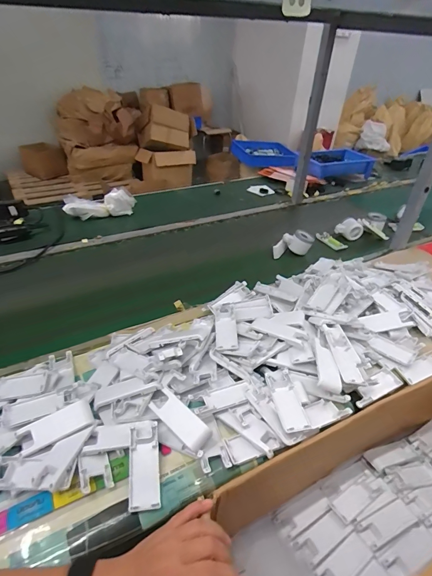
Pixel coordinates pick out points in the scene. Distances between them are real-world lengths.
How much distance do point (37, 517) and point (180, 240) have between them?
0.811 meters

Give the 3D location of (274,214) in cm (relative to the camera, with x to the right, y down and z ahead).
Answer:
(21.5, -27.0, 124.0)

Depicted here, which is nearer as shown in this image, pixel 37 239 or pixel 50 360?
pixel 50 360

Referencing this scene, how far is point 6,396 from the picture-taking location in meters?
0.499

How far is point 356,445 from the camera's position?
22.28 inches

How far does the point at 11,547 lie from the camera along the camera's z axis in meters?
0.356

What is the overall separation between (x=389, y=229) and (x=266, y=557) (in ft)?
3.407

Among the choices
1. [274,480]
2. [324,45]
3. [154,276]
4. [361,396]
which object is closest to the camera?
[274,480]

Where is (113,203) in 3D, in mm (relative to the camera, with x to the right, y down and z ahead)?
(-342, -282, 1106)

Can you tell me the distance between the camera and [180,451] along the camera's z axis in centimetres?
45.2

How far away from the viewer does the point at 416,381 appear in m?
0.578

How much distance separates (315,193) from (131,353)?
3.696ft

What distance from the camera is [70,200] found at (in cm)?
106.4

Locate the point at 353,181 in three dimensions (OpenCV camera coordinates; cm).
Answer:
(62.5, -48.5, 155.0)

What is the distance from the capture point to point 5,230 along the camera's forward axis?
96.0 cm

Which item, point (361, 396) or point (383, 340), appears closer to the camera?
point (361, 396)

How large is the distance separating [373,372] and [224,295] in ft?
1.056

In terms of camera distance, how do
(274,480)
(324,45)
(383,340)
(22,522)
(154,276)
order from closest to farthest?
(22,522) → (274,480) → (383,340) → (154,276) → (324,45)

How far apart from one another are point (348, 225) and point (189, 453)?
2.854ft

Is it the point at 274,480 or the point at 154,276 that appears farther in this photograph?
the point at 154,276

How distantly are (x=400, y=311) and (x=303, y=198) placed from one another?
2.507 ft

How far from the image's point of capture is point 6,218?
3.415 feet

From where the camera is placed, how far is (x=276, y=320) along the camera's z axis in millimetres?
636
